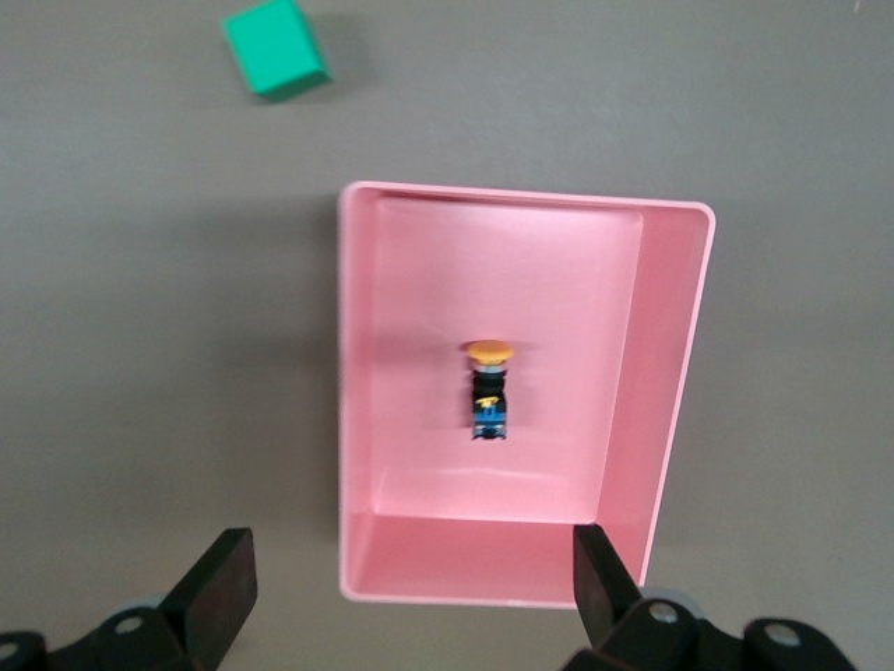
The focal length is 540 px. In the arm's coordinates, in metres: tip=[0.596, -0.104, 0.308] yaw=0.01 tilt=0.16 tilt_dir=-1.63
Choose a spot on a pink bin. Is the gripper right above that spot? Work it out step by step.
Pink bin: at (588, 280)
Spot straight below the gripper: (437, 309)
Error right in the image ≈ 0.127 m
Error up in the image ≈ 0.025 m
Image right, in the arm's axes = (cos(yaw), sin(yaw)) = (cos(0.01), sin(0.01)) = (1.000, 0.010)
Image up, in the arm's axes = (-sin(yaw), cos(yaw)) = (-0.010, 1.000)
Move = error right × image right + error up × image up = 0.127 × (1.000, 0.010) + 0.025 × (-0.010, 1.000) = (0.127, 0.026) m
Goal = tip + move = (0.596, -0.104) + (0.127, 0.026) = (0.723, -0.078) m
Distance to move = √(0.127² + 0.026²) = 0.130 m
Lined up (within 0.02 m)? 0.130 ≥ 0.02, so no
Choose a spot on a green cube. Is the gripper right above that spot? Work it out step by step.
Green cube: at (277, 56)
Spot straight below the gripper: (437, 309)
Error right in the image ≈ -0.104 m
Error up in the image ≈ 0.188 m
Image right, in the arm's axes = (cos(yaw), sin(yaw)) = (cos(0.01), sin(0.01)) = (1.000, 0.010)
Image up, in the arm's axes = (-sin(yaw), cos(yaw)) = (-0.010, 1.000)
Move = error right × image right + error up × image up = -0.104 × (1.000, 0.010) + 0.188 × (-0.010, 1.000) = (-0.106, 0.187) m
Goal = tip + move = (0.596, -0.104) + (-0.106, 0.187) = (0.490, 0.083) m
Distance to move = √((-0.106)² + 0.187²) = 0.215 m
Lined up (within 0.02 m)? 0.215 ≥ 0.02, so no
